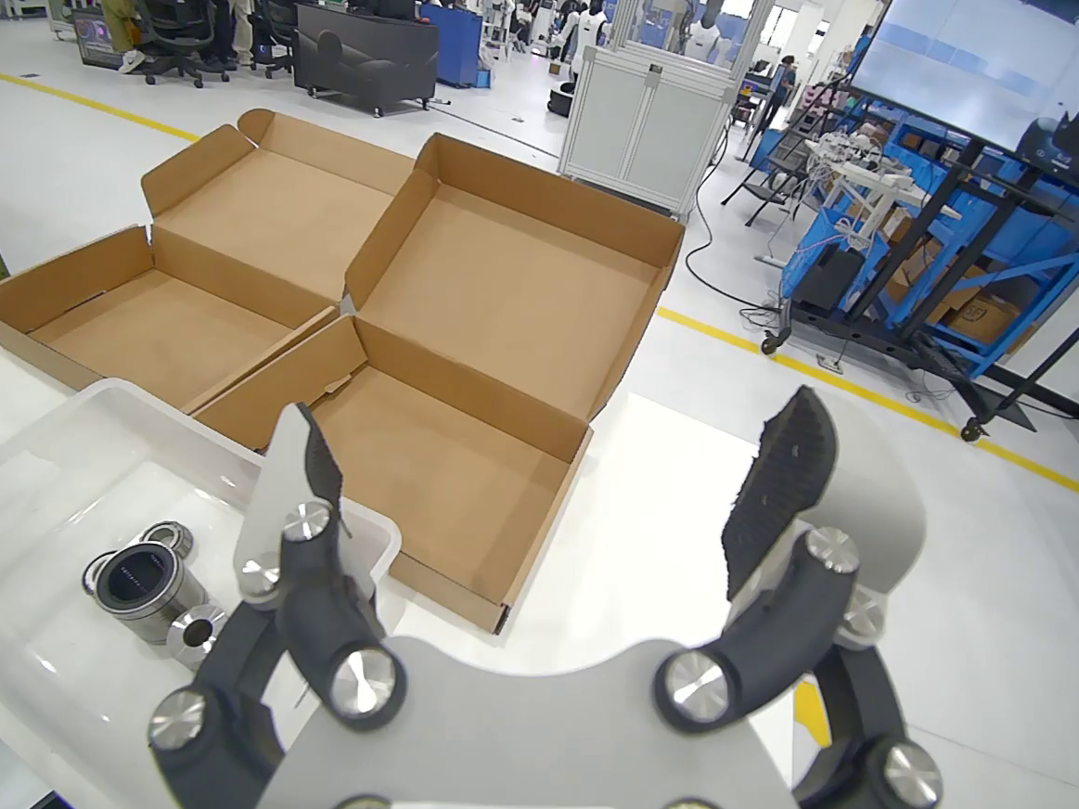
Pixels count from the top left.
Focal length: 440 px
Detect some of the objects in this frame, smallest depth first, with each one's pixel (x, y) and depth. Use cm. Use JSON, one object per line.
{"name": "metal cylindrical part", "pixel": [191, 636], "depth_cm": 28.3}
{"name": "metal cylindrical part", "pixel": [146, 586], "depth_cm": 30.6}
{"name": "metal ring", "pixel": [173, 534], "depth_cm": 36.4}
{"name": "open brown cardboard box", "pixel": [502, 302], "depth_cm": 50.8}
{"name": "open brown cardboard box", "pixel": [284, 197], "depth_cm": 61.2}
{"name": "blue box", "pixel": [459, 30], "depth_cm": 384.0}

